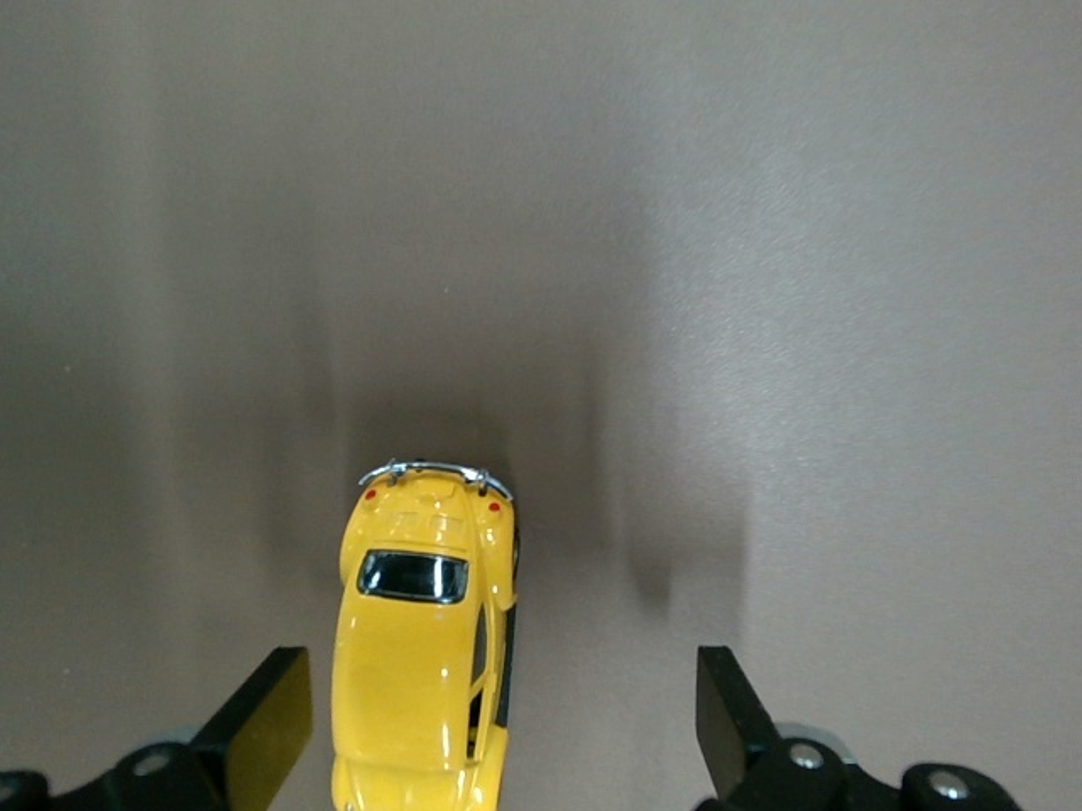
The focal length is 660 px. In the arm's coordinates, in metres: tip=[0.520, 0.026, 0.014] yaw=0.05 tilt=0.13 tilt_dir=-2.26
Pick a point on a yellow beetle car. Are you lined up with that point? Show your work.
Yellow beetle car: at (430, 544)
Going straight down, the gripper lands at: (506, 656)
Gap right in the image ≈ -0.015 m
Gap up in the image ≈ 0.032 m
Image right, in the arm's axes = (cos(yaw), sin(yaw)) = (cos(0.05), sin(0.05)) = (0.999, 0.050)
Image up, in the arm's axes = (-sin(yaw), cos(yaw)) = (-0.050, 0.999)
Move = gap right * image right + gap up * image up = -0.015 * (0.999, 0.050) + 0.032 * (-0.050, 0.999) = (-0.017, 0.031) m
Target = tip + move = (0.520, 0.026) + (-0.017, 0.031) = (0.503, 0.057) m
Length of the move = sqrt((-0.017)^2 + 0.031^2) = 0.035 m
Lined up (within 0.02 m)? 0.035 >= 0.02, so no
